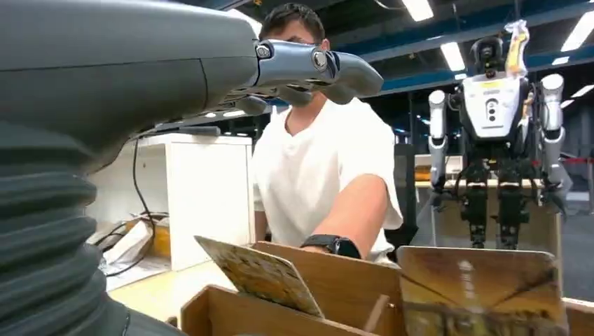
In this image, the depth of pixel (546,119) is roughly 154 cm.
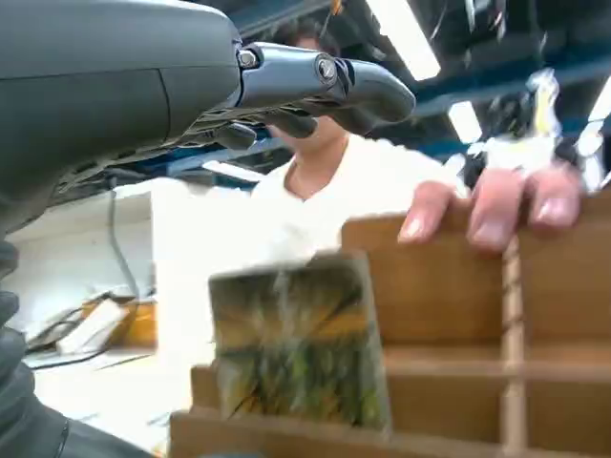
In this image, the depth of pixel (546,128) is roughly 183 cm.
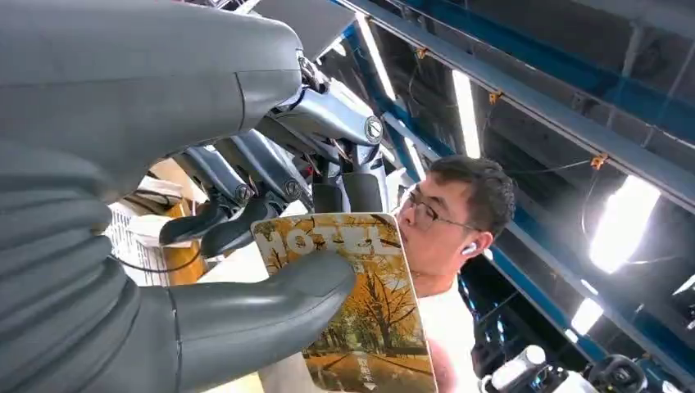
In this image, the depth of pixel (515,370) is roughly 176 cm.
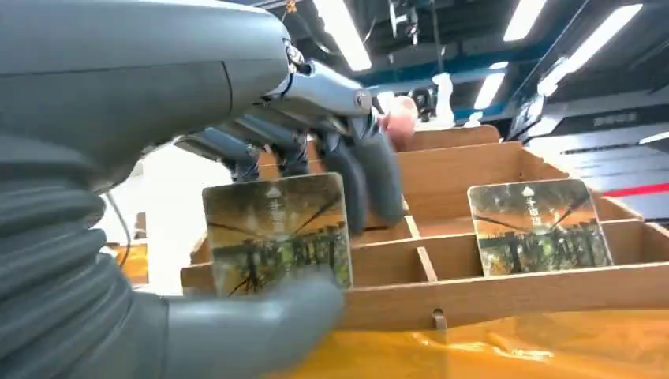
In this image, the depth of pixel (181,259) is roughly 62 cm.
